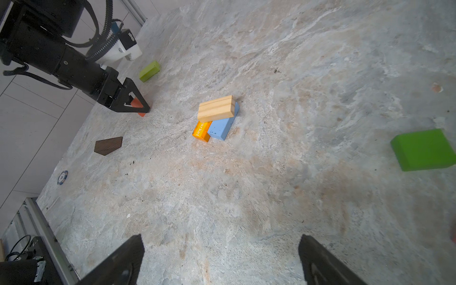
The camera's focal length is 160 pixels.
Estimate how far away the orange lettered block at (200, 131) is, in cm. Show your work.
Real size ≈ 2.9 cm
Edge pixels: (200, 140), (202, 122)
Size in pixels = √((202 − 200)² + (140 − 122)²) = 18 px
Distance from the camera = focal length × real size / size in pixels = 160 × 2.9 / 18 = 25.8 cm
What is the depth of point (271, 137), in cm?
22.6
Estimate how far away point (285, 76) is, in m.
0.252
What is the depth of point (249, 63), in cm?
29.7
